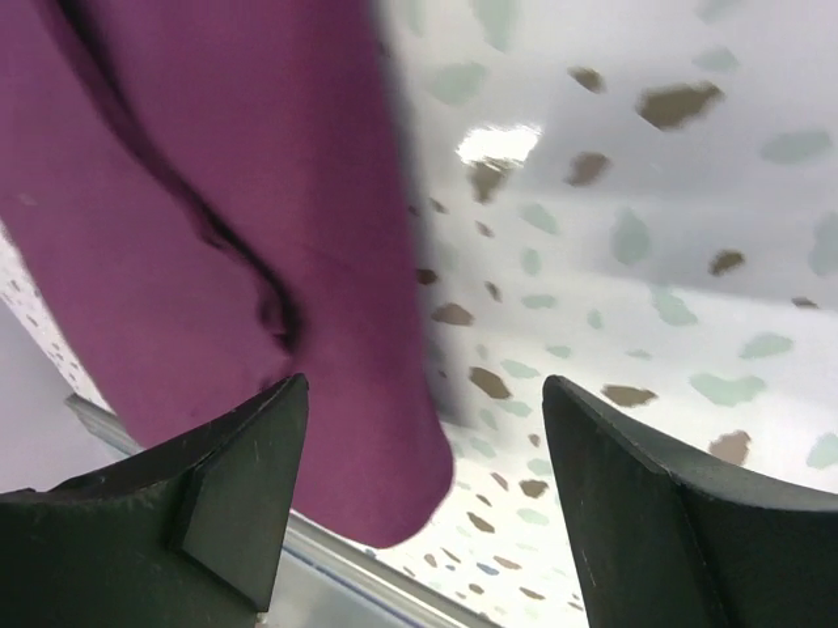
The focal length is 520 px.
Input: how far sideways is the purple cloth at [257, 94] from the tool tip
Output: 0.050 m to the left, more or less.
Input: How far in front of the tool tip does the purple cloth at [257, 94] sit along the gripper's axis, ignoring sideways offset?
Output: 0.068 m.
